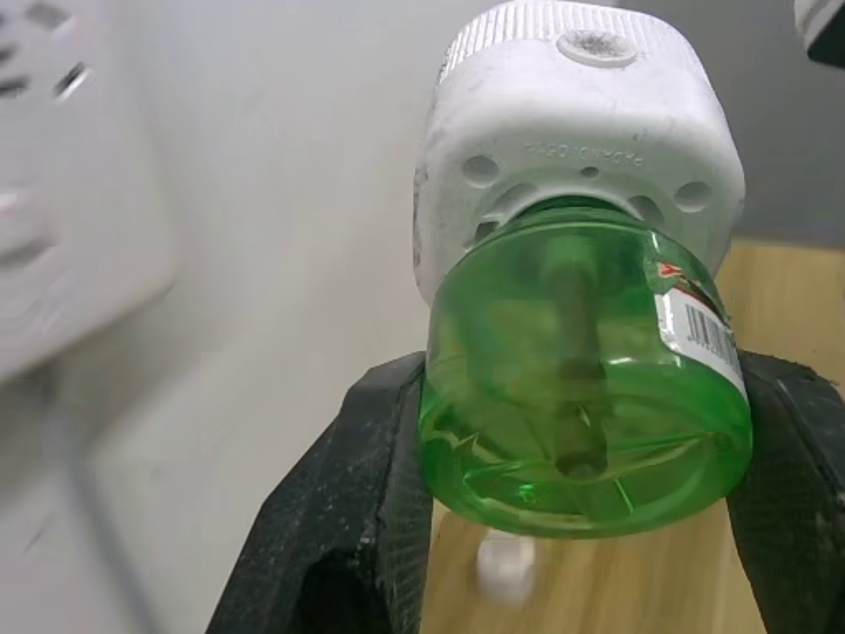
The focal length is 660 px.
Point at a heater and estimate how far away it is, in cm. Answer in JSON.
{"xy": [576, 105], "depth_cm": 8.9}
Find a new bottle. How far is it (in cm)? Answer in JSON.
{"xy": [582, 394], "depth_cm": 7.2}
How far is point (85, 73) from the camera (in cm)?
16.1
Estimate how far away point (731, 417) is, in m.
0.076
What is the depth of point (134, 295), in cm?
18.4
